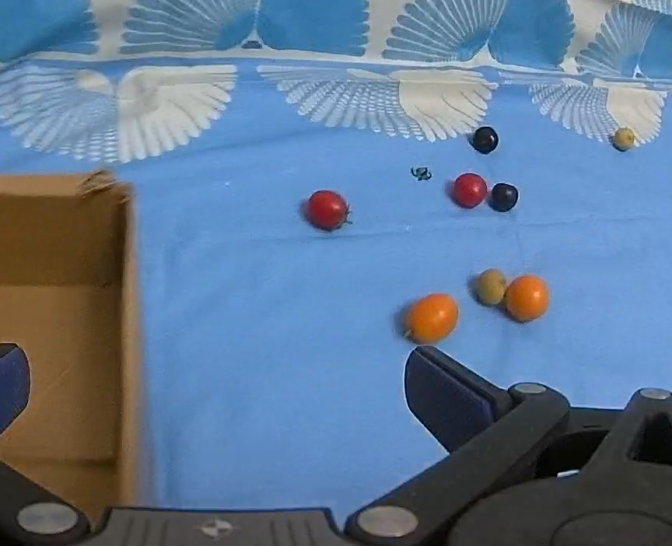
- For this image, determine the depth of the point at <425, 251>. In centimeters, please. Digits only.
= 49
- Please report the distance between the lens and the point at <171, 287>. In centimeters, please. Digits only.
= 43
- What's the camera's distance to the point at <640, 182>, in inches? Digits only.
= 24
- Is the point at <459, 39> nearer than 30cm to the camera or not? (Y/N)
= N
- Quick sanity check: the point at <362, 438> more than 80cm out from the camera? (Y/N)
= N
